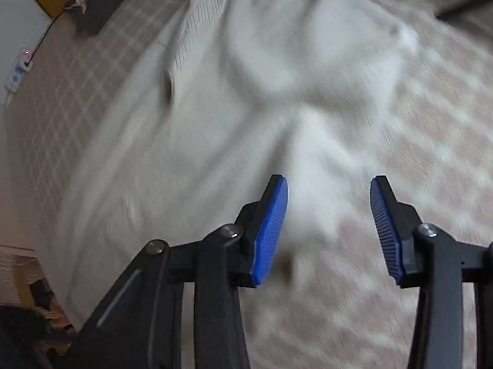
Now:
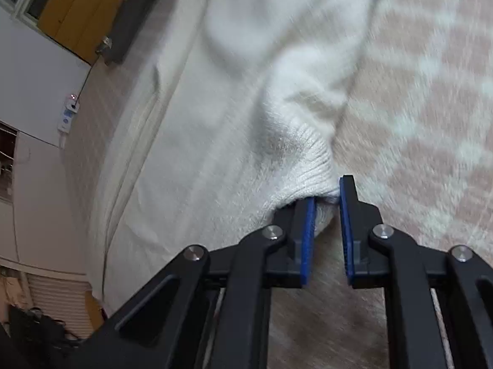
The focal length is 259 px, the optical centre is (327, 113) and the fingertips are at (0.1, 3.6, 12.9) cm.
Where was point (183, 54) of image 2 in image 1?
[198, 66]
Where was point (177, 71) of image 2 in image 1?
[190, 85]
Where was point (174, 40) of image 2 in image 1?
[190, 49]
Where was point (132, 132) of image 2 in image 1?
[125, 142]
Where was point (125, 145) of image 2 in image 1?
[115, 155]
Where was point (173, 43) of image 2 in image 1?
[189, 52]
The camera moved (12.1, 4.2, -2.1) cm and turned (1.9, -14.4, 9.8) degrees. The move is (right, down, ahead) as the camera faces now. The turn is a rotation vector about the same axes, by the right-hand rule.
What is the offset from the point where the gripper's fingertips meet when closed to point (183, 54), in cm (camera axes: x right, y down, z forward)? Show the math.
Match in image 1: (198, 66)
Lens distortion: too large to triangulate
Depth by eye ≈ 25.3 cm
Right of the camera ≈ -16.1 cm
Down from the camera ≈ -6.7 cm
From the fingertips = (right, down, depth) - fingertips = (-16.1, -6.7, 25.3) - (0.1, 3.6, 12.9) = (-16.2, -10.3, 12.4) cm
Between the fingers? no
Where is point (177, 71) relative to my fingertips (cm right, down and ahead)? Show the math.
Match in image 1: (190, 85)
Lens distortion: too large to triangulate
Depth by eye ≈ 24.6 cm
Right of the camera ≈ -16.3 cm
Down from the camera ≈ -4.6 cm
From the fingertips = (right, down, depth) - fingertips = (-16.3, -4.6, 24.6) - (0.1, 3.6, 12.9) = (-16.4, -8.2, 11.7) cm
Between the fingers? no
